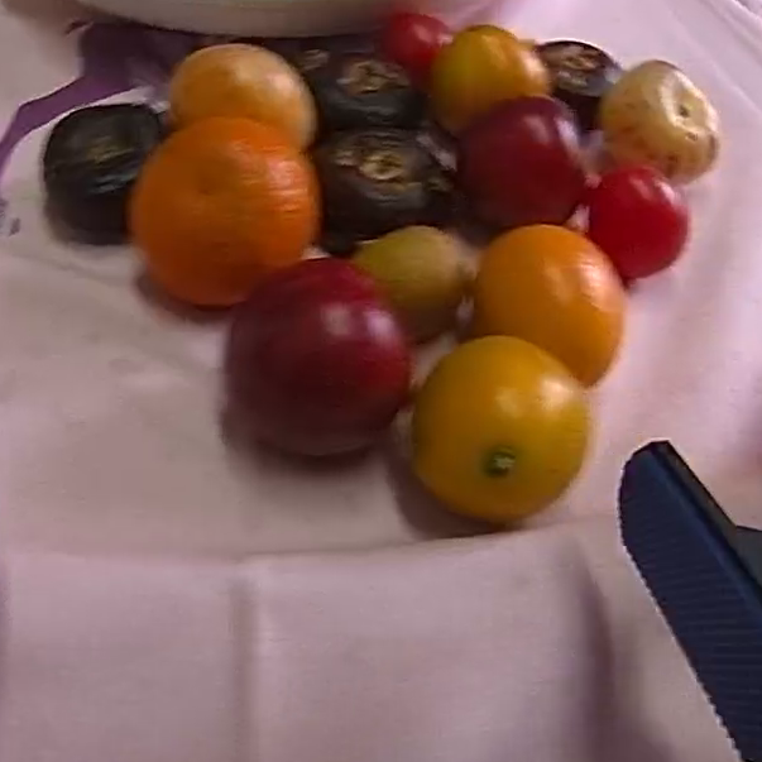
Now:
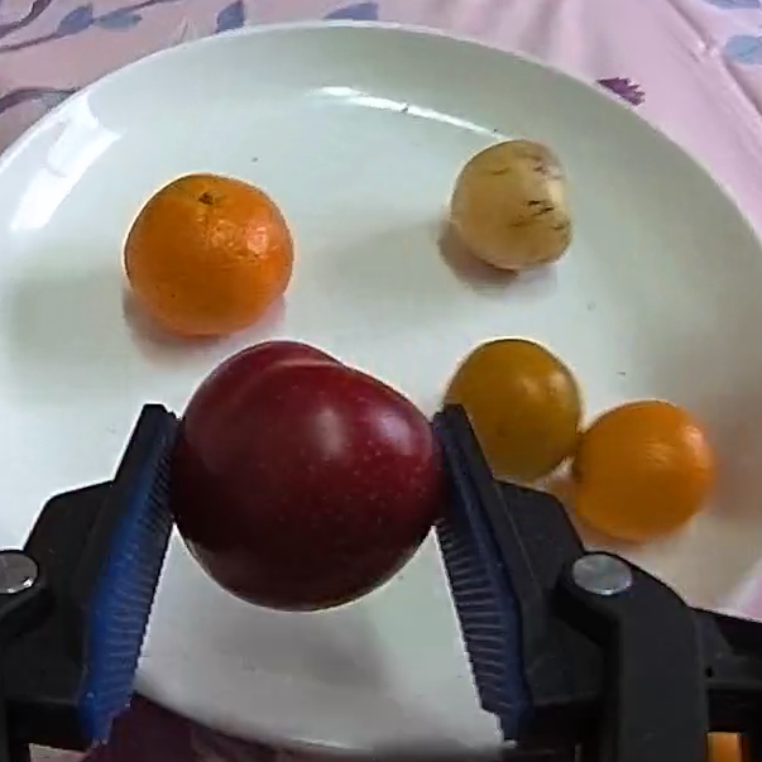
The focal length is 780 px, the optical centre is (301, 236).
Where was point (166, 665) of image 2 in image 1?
out of view
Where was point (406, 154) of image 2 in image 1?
out of view
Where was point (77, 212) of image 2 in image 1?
out of view
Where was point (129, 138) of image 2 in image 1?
out of view
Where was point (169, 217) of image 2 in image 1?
out of view
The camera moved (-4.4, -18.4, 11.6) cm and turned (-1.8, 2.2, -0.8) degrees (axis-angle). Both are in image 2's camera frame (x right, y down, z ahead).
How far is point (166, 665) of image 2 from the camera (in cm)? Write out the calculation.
Same point in image 1: out of view, so can't triangulate
Estimated depth ≈ 13.9 cm
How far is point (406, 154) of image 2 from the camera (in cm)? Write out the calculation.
Same point in image 1: out of view, so can't triangulate
Estimated depth ≈ 28.5 cm
